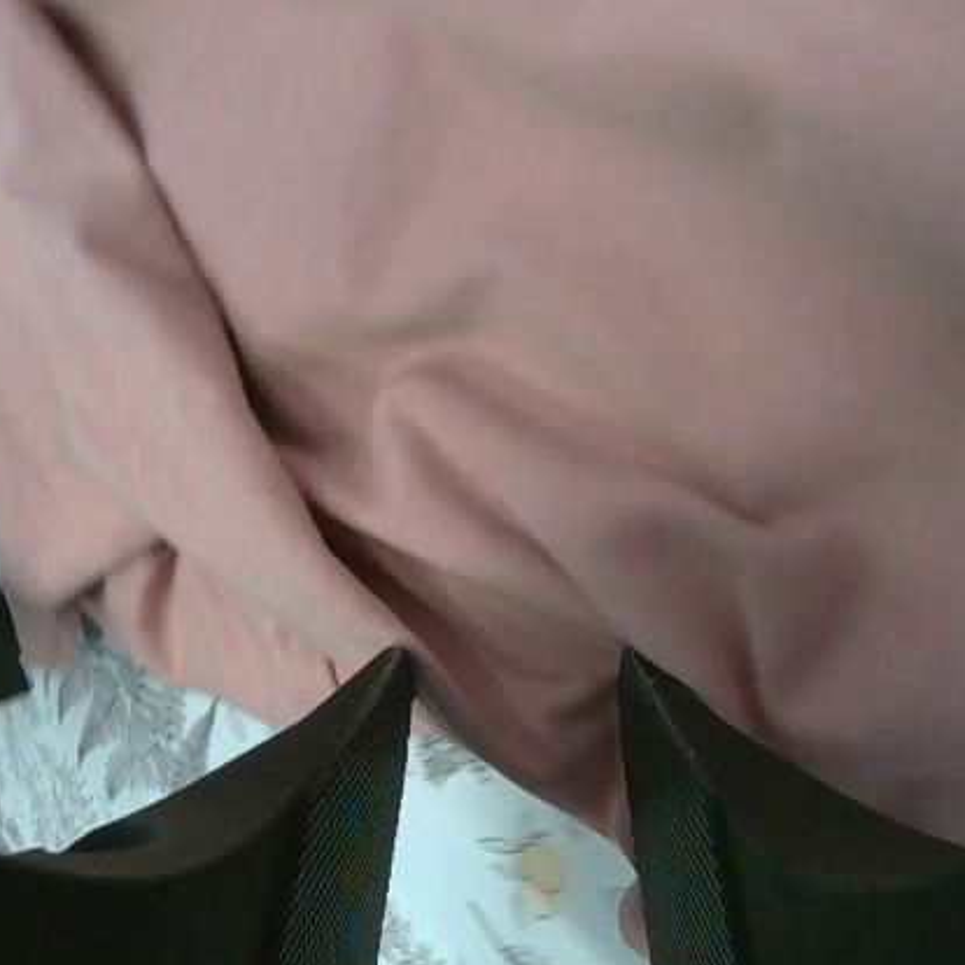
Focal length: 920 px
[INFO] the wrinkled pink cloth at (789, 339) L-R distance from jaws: 4 cm to the right
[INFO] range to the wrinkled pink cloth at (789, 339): 12 cm
